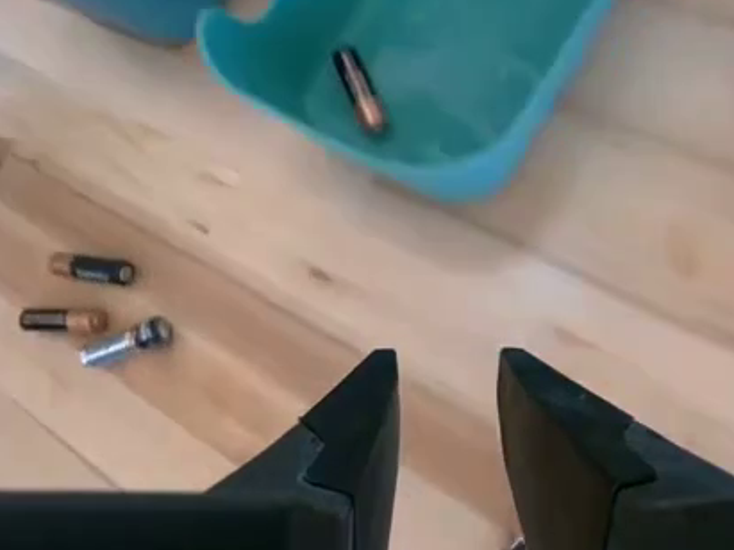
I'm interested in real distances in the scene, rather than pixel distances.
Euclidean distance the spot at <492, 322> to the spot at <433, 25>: 15.4 cm
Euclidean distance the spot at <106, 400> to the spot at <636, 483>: 31.2 cm
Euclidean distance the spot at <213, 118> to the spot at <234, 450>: 18.1 cm
